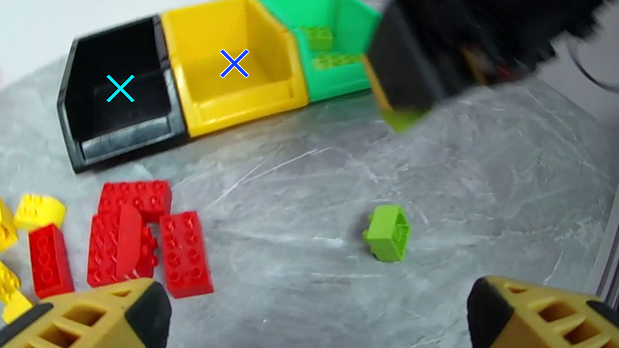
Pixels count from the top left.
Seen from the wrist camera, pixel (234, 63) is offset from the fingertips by 0.110 m to the left.
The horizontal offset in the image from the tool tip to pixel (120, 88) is 0.253 m to the left.
